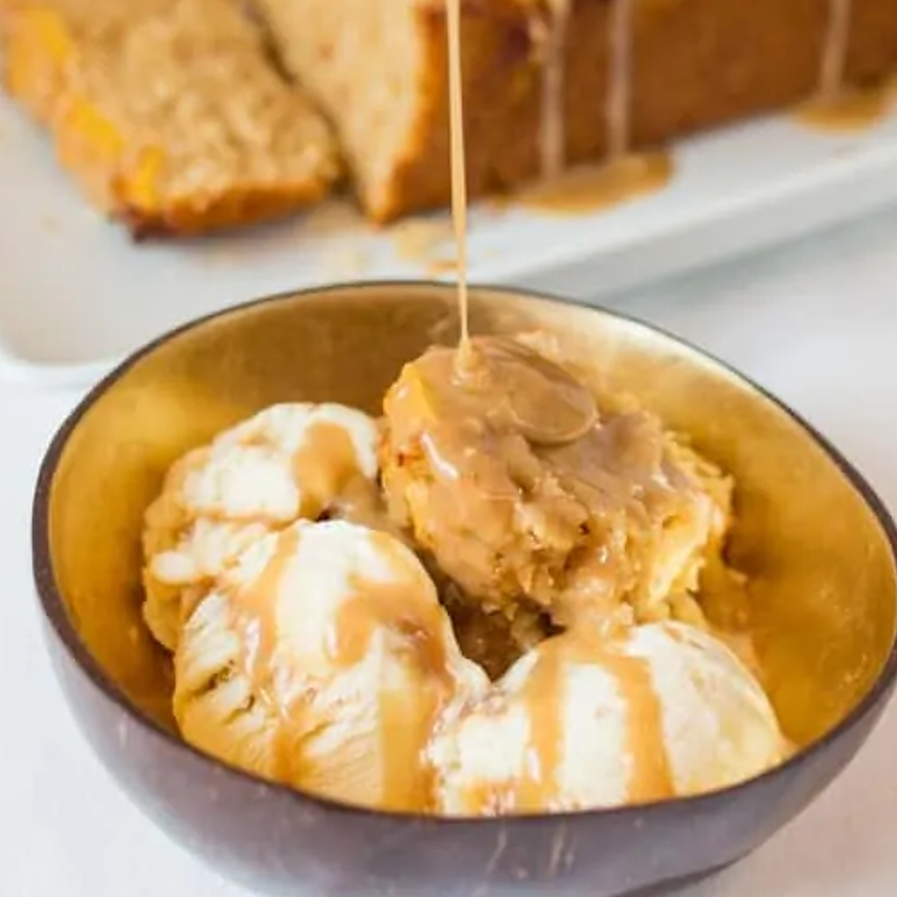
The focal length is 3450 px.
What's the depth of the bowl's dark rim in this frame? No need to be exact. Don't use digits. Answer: Nineteen inches.
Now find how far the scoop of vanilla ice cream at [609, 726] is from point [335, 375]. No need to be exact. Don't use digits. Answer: Four inches.
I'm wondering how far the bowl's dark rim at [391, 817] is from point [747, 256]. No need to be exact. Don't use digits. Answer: Nine inches.
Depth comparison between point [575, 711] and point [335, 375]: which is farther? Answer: Point [335, 375].
